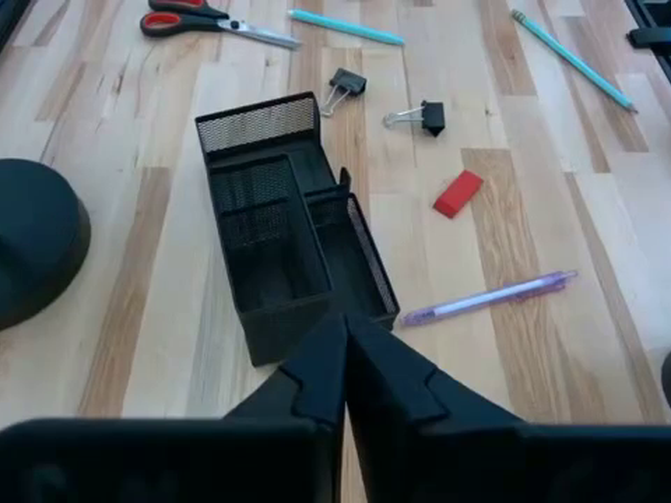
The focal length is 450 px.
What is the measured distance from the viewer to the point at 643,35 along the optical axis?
0.522 metres

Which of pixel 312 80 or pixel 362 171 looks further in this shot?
pixel 312 80

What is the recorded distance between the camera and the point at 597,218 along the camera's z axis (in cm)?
40.0

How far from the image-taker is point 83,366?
30.9 centimetres

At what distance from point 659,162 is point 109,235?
496 millimetres

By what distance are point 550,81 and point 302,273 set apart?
34.5 cm

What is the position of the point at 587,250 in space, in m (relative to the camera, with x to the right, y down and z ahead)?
(0.206, 0.000, 0.383)

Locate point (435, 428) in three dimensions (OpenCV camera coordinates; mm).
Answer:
(12, 22, 57)

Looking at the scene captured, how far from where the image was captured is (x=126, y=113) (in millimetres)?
436

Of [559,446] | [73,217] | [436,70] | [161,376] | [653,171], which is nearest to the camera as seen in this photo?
[559,446]

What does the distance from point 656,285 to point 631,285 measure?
0.065 feet

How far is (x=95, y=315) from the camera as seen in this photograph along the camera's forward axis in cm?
32.8

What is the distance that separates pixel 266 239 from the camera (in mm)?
368

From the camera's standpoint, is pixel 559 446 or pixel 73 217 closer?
pixel 559 446

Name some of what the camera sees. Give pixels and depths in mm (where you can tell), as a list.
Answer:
- black mesh organizer [281, 231]
- purple pen [487, 298]: 350 mm
- small red block [457, 193]: 400 mm

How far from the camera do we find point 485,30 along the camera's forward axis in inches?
20.86

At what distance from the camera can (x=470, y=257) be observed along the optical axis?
373 mm

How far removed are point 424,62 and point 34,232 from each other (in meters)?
0.412
